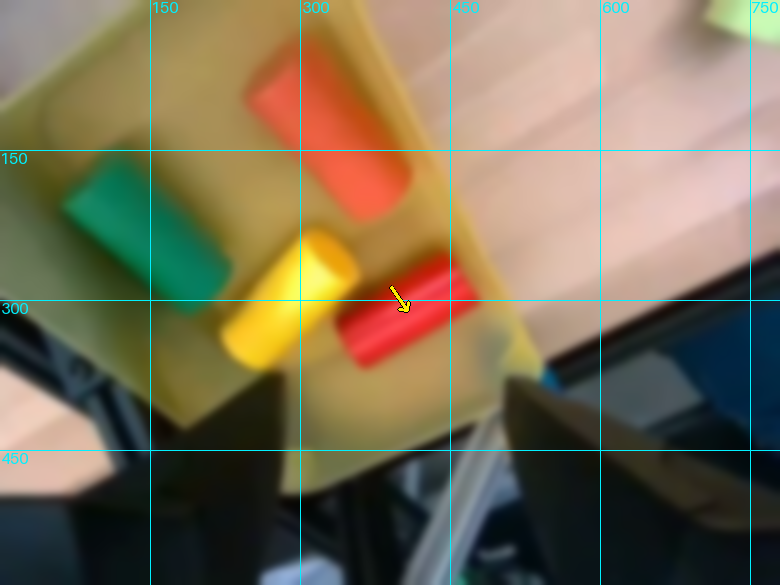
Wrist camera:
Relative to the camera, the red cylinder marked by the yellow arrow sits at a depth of 9.1 inches.
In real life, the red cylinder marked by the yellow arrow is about 2.4 inches long.
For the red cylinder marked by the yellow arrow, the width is 1.1 inches.
